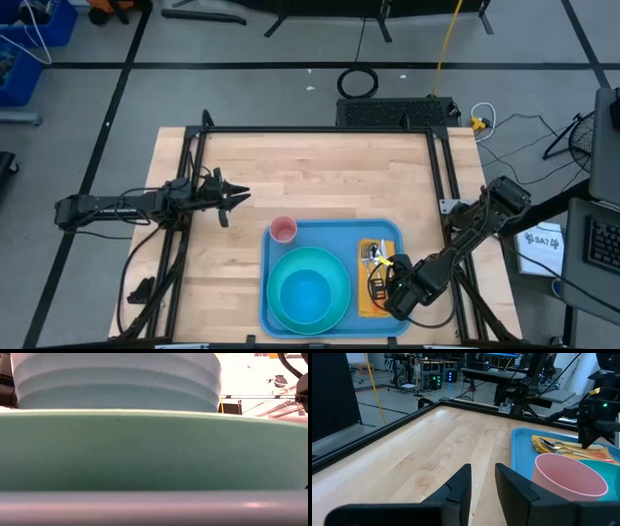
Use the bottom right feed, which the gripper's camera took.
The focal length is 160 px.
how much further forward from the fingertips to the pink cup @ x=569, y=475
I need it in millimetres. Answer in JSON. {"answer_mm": 100}
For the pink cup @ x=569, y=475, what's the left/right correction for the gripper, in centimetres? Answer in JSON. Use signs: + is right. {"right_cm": 14.1}
